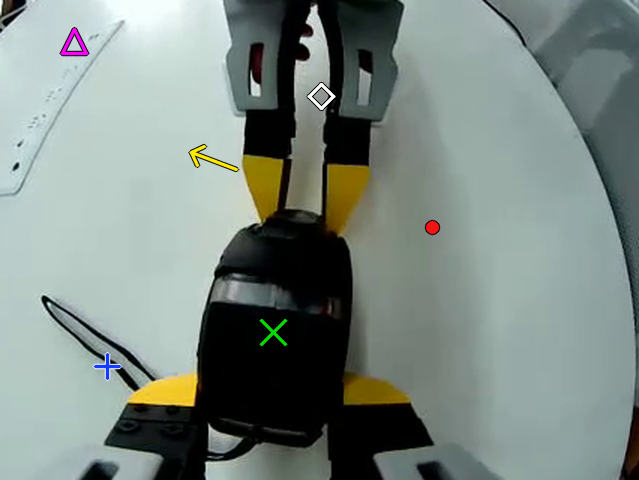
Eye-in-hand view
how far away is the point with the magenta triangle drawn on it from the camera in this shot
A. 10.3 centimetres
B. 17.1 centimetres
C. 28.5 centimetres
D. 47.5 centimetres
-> C
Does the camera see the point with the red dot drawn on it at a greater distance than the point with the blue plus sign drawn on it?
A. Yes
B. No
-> A
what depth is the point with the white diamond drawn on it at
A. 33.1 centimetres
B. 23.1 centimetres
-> B
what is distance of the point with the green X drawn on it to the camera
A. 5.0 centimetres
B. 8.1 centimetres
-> B
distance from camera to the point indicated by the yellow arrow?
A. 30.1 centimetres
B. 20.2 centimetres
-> B
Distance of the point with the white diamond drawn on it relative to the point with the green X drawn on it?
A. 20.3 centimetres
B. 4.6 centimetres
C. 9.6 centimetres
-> A
